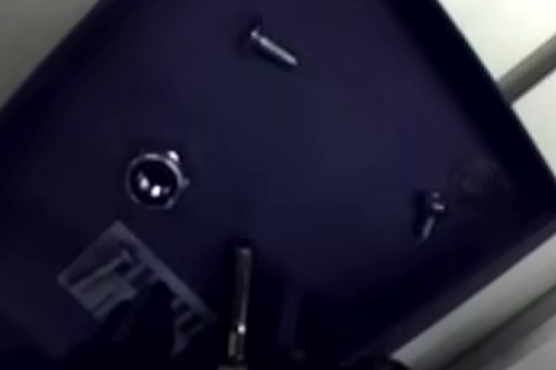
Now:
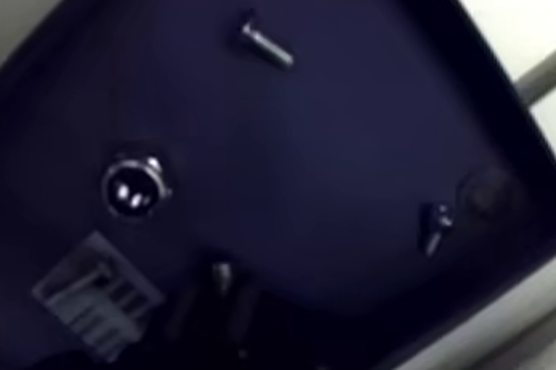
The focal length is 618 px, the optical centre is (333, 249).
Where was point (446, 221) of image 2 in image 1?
[438, 207]
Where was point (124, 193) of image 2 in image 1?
[145, 183]
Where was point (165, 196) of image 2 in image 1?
[183, 186]
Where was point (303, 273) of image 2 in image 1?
[309, 257]
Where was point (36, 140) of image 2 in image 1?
[64, 137]
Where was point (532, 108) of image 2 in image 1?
[516, 101]
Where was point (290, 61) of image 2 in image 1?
[294, 63]
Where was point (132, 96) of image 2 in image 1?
[152, 97]
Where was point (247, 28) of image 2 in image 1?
[255, 33]
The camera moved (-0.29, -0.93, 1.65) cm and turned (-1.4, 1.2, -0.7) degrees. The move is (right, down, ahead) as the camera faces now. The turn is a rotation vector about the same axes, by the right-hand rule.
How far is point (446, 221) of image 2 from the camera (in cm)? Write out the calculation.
Same point in image 1: (438, 207)
Lens distortion: small
Without the rotation = (438, 207) rotated by (1.4, -1.2, 0.7) degrees = (426, 193)
Parallax in y = 193 - 221 = -28 px
Pixels from centre = 193 - 249 = -56 px
Depth = (focal length · move down - pixels from centre · move ahead) / parallax = (618 · (-0.93) - (-56) · 1.65) / (-28) = (-574.74 - (-92.4)) / (-28) = -482.34 / (-28) = 17.2 cm
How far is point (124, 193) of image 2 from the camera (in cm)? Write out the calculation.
Same point in image 1: (145, 183)
Lens distortion: too large to triangulate
Depth by eye ≈ 15.9 cm
